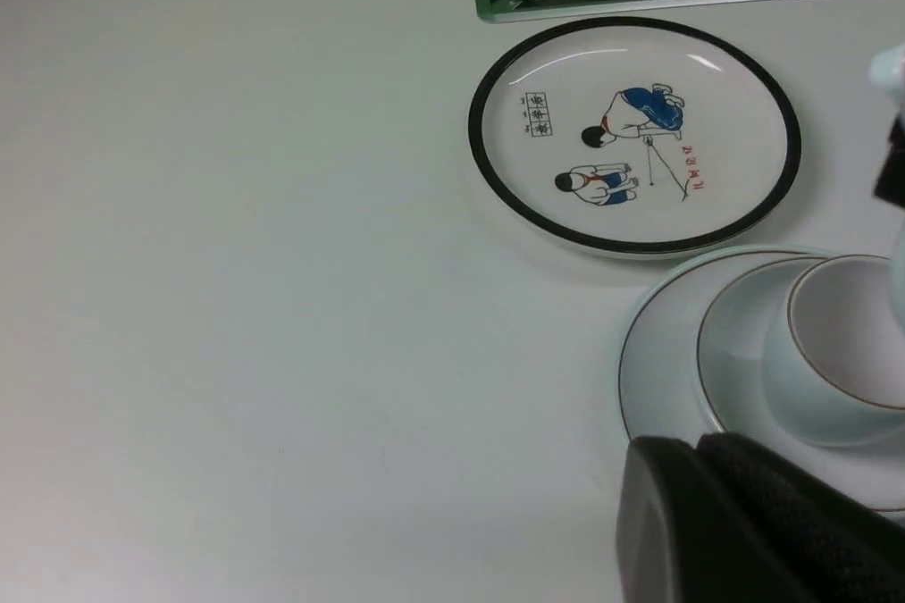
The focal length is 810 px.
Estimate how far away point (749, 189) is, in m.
0.462
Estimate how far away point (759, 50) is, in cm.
53.1
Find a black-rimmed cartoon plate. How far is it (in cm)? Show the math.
Location: (634, 128)
Edge pixels: (469, 137), (799, 137)
Size in pixels = 799 − 469 = 330 px
Physical size ≈ 18.9 cm
Distance = focal length × physical size / size in pixels = 810 × 18.9 / 330 = 46.4 cm
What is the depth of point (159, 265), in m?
0.483
